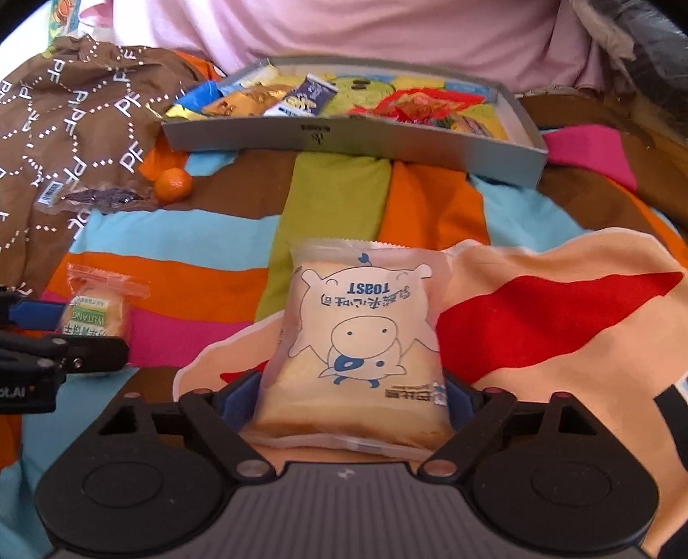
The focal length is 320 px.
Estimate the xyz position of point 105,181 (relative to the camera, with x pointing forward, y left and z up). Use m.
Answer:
(0.238, 0.245, 0.119)

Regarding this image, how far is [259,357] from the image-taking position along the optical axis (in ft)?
0.56

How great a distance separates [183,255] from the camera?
204 millimetres

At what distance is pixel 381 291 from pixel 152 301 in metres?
0.15

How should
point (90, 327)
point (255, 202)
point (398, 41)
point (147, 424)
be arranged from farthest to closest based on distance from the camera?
1. point (398, 41)
2. point (255, 202)
3. point (90, 327)
4. point (147, 424)

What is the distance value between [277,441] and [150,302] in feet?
0.47

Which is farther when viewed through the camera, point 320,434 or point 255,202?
point 255,202

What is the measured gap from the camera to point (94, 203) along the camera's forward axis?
216mm

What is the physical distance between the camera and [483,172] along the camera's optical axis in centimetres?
22.1

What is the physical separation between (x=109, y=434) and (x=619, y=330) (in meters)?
0.21

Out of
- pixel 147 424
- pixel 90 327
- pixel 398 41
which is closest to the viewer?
pixel 147 424

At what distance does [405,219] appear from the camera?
213 millimetres

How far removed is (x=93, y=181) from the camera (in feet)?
0.76

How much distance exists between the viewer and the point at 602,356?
0.12 metres

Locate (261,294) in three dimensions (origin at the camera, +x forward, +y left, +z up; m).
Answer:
(0.199, 0.055, 0.003)

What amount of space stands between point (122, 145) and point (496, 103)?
1.499ft

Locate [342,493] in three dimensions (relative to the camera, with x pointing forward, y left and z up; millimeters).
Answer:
(50, 1, -35)

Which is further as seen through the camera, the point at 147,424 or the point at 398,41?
the point at 398,41

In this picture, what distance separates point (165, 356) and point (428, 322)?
14.9 cm

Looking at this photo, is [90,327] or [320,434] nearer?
[320,434]

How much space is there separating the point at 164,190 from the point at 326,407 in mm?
229

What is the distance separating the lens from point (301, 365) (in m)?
0.12

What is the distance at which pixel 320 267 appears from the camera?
0.531 ft
